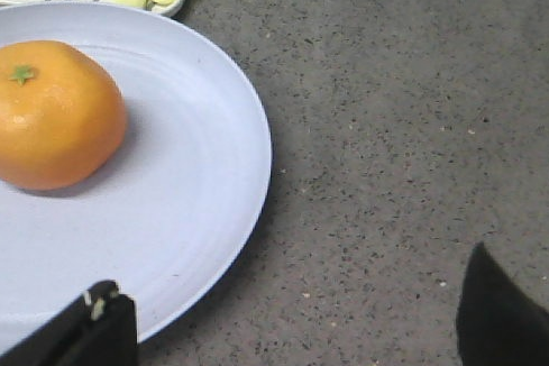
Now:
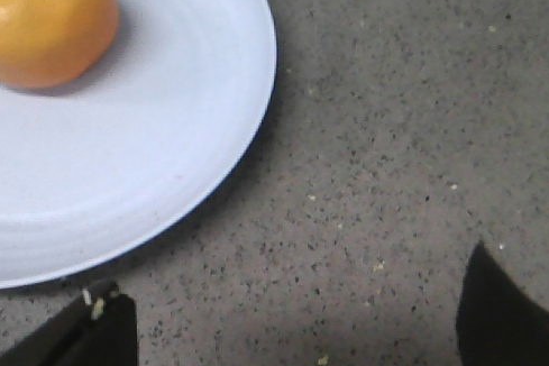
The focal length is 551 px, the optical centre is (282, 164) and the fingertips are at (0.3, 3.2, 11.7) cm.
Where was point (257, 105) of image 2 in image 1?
[253, 204]
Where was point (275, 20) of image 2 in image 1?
[270, 124]
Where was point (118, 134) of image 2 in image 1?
[121, 233]
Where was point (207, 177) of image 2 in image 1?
[204, 276]
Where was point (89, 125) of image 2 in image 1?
[94, 225]
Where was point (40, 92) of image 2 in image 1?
[50, 194]
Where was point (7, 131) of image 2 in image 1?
[16, 232]
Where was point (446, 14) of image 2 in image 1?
[428, 118]
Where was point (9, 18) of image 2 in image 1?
[27, 125]
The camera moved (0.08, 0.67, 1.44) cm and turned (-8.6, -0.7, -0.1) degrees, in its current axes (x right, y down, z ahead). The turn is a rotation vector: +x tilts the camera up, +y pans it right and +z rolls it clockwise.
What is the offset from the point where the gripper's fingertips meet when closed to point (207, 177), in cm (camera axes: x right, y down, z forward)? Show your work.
In image 1: (204, 276)
Lens distortion: small, but there's too little parallax to triangulate reliably
Depth by eye ≈ 23.7 cm
Right of the camera = (x - centre x) · depth / focal length = (207 - 282) · 23.7 / 551 = -3.2 cm
Down from the camera = (y - centre y) · depth / focal length = (177 - 164) · 23.7 / 551 = 0.6 cm
Offset = (right, down, depth) - fingertips = (-3.2, 0.6, 23.7) - (0.3, 3.2, 11.7) = (-3.5, -2.6, 12.0) cm
Would the fingertips close on that exact spot? no
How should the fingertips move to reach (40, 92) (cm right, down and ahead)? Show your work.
In image 1: (50, 194)
Lens distortion: small, but there's too little parallax to triangulate reliably
Depth by eye ≈ 27.2 cm
Right of the camera ≈ -11.8 cm
Down from the camera ≈ -3.5 cm
Offset = (right, down, depth) - fingertips = (-11.8, -3.5, 27.2) - (0.3, 3.2, 11.7) = (-12.1, -6.7, 15.5) cm
Would the fingertips close on that exact spot? no
